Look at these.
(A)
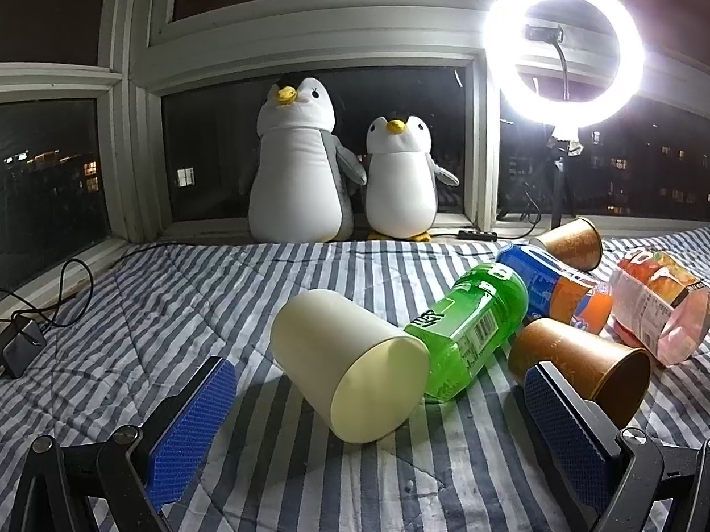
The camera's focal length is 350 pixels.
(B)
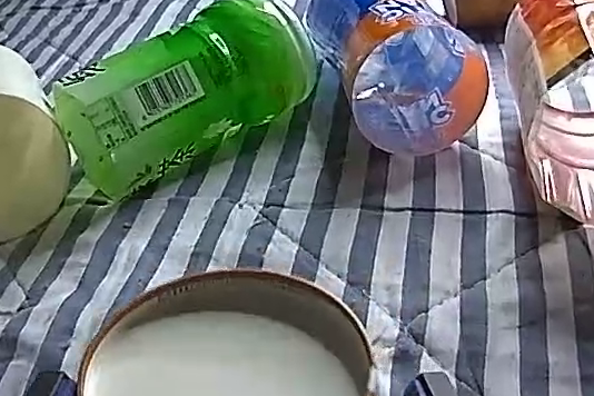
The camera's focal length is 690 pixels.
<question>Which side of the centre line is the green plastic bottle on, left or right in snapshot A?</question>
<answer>Right.</answer>
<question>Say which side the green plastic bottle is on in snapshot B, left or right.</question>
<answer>Left.</answer>
